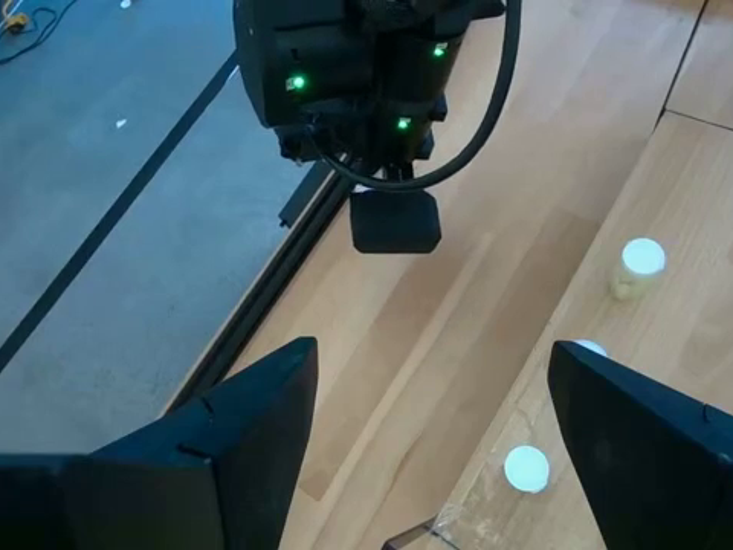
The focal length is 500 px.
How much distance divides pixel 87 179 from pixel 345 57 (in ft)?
6.226

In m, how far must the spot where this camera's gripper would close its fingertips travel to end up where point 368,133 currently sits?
0.250

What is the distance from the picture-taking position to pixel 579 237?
0.448 metres

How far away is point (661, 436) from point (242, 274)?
1.522 meters

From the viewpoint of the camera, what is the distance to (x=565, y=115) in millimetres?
500

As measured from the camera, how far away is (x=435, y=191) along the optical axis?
0.506 meters

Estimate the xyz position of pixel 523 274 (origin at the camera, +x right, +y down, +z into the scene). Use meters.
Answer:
(0.144, -0.001, 0.449)

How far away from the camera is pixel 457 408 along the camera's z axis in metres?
0.419

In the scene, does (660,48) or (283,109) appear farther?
(660,48)

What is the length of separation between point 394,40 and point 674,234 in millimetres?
273

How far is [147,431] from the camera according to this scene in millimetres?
66

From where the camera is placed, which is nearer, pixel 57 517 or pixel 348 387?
pixel 57 517

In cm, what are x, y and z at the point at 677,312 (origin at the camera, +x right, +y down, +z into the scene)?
(23.5, 2.8, 36.1)

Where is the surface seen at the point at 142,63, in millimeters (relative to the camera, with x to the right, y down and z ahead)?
(-901, -854, 2034)

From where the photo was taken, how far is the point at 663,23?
1.678 ft

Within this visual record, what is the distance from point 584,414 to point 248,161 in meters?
1.719

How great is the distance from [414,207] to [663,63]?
1.160 feet

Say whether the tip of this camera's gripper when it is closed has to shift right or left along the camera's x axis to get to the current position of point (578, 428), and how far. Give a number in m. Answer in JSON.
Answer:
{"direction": "right", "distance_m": 0.024}

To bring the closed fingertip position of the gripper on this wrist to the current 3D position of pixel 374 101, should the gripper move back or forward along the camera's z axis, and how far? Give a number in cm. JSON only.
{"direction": "forward", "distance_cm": 19.8}

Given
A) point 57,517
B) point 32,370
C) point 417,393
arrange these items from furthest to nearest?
point 32,370, point 417,393, point 57,517

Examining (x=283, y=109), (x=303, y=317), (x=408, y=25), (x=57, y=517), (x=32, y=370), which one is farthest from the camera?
(x=32, y=370)

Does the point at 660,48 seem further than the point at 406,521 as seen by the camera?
Yes

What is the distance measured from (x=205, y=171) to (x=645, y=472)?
180.1cm

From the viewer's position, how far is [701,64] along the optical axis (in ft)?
1.578

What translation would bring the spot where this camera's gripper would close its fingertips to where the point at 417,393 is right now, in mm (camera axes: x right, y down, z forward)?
(30, 84, 324)

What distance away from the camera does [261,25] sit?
24.7 centimetres

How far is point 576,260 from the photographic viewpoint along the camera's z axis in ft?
1.446
